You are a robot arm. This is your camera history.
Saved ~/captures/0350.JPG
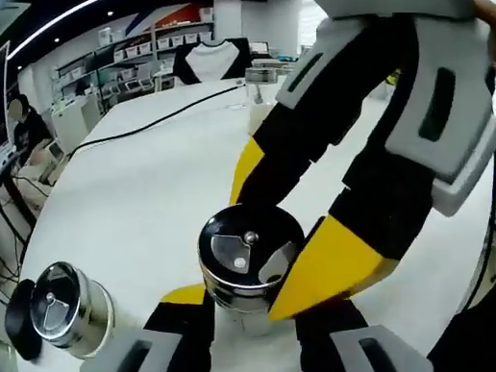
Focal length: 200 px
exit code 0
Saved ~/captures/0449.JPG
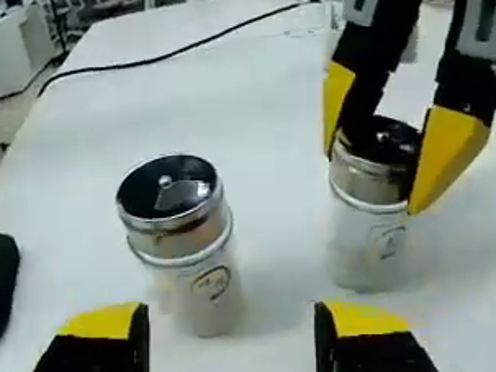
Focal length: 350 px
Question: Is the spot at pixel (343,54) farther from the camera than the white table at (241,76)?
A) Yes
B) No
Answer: B)

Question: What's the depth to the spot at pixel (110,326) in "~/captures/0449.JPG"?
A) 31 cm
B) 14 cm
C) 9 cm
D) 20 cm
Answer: C)

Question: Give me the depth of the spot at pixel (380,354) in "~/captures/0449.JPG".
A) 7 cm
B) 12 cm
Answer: A)

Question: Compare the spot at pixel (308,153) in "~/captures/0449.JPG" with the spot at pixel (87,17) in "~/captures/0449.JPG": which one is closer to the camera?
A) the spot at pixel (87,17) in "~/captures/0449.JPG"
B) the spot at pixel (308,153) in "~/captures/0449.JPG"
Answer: B)

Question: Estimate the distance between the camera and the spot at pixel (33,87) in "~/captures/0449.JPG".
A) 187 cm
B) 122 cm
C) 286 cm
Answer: C)

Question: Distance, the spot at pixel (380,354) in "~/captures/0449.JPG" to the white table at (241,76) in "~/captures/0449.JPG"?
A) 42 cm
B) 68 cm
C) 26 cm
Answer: A)

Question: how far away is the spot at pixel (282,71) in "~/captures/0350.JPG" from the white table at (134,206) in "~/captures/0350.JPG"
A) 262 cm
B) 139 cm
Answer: A)

